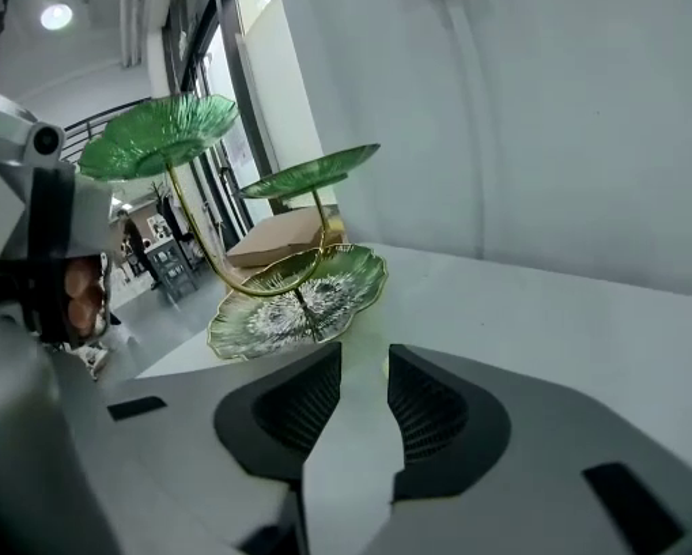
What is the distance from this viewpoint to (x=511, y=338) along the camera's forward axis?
168 mm

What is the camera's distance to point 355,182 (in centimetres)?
46.5

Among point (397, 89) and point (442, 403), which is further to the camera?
point (397, 89)

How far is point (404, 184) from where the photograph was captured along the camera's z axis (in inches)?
15.43

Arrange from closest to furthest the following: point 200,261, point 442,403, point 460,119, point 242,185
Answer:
point 442,403, point 460,119, point 242,185, point 200,261

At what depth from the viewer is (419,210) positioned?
40.4 centimetres

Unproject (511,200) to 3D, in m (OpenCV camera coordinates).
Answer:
(0.282, -0.124, 0.268)

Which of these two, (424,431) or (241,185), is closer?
(424,431)

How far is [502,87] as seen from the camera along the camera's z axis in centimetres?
17.5

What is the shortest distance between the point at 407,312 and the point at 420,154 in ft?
0.977

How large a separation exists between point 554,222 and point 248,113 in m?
1.634

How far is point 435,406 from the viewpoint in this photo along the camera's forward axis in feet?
0.230

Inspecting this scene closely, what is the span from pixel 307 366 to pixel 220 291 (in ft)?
9.136

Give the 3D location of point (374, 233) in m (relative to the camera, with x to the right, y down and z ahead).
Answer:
(0.074, -0.115, 0.521)

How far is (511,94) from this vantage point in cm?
17.3

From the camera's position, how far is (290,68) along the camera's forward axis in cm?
70.5

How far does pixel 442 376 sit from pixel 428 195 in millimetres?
386
